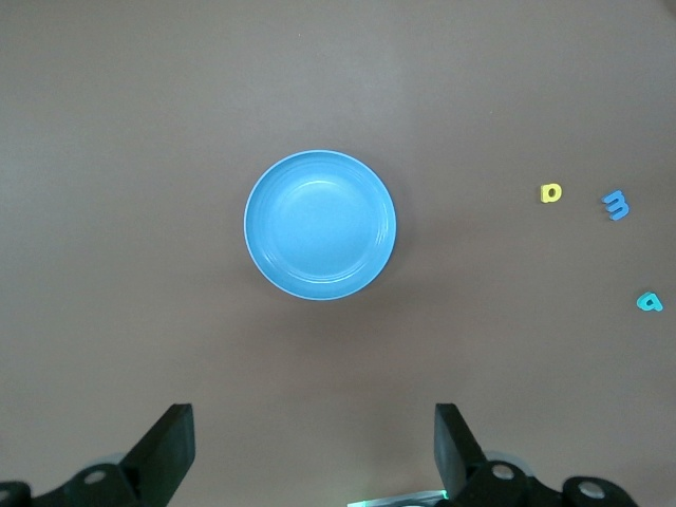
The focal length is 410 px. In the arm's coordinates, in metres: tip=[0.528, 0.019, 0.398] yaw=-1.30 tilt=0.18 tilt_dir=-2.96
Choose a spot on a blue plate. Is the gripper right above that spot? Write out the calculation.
Blue plate: pixel (320, 221)
Spot straight below the gripper: (337, 226)
Error right in the picture ≈ -0.023 m
Error up in the picture ≈ 0.007 m
Picture right, in the arm's axes = (cos(yaw), sin(yaw)) = (cos(-1.30), sin(-1.30)) = (0.267, -0.964)
Picture up, in the arm's axes = (-sin(yaw), cos(yaw)) = (0.964, 0.267)
Move = error right × picture right + error up × picture up = -0.023 × (0.267, -0.964) + 0.007 × (0.964, 0.267) = (0.001, 0.024) m
Target = tip + move = (0.528, 0.019) + (0.001, 0.024) = (0.529, 0.043) m
Distance to move = √(0.001² + 0.024²) = 0.024 m
Lined up (within 0.02 m)? 0.024 ≥ 0.02, so no
